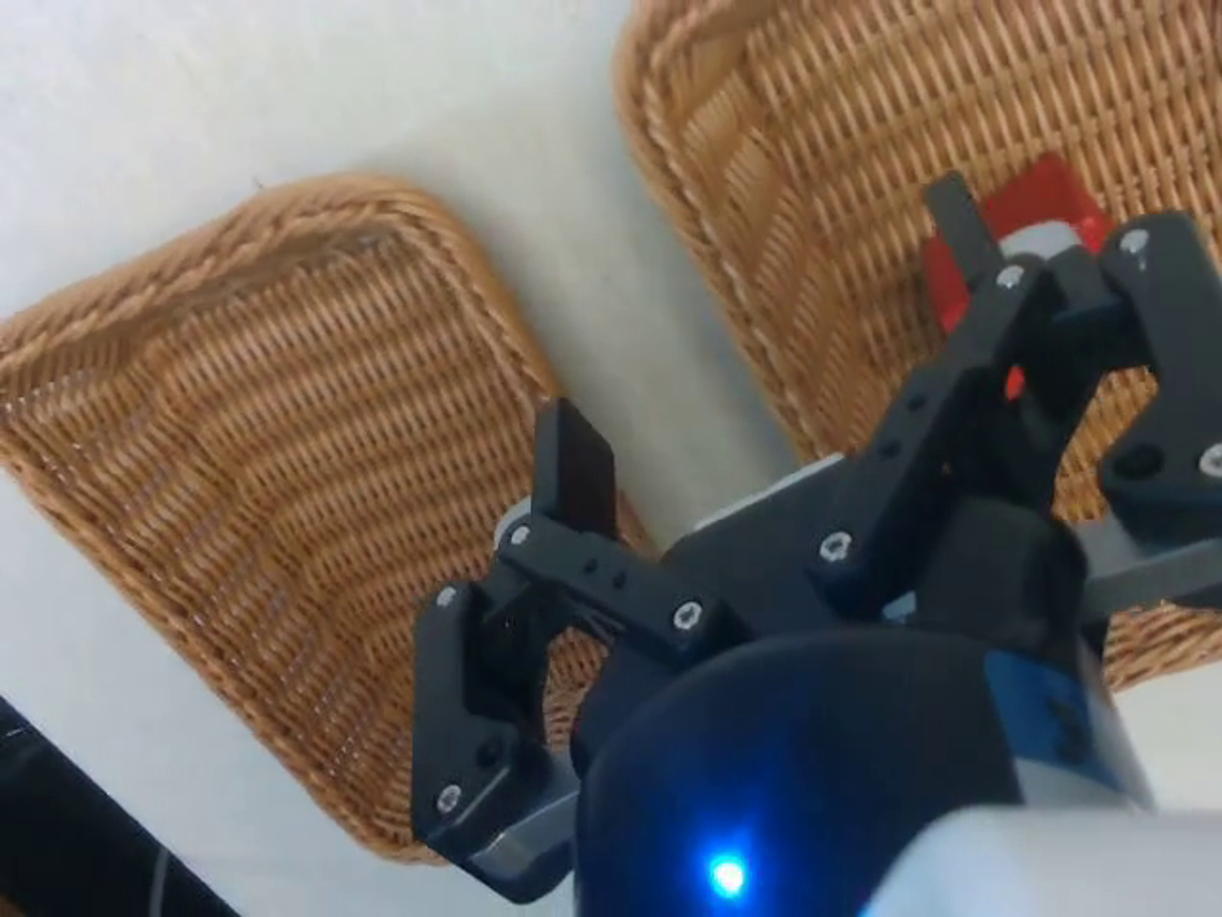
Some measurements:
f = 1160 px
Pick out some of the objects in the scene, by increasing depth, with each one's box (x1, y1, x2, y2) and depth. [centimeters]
brown wicker basket: [617, 0, 1222, 686]; 37.3 cm
brown wicker basket: [0, 176, 558, 860]; 45.5 cm

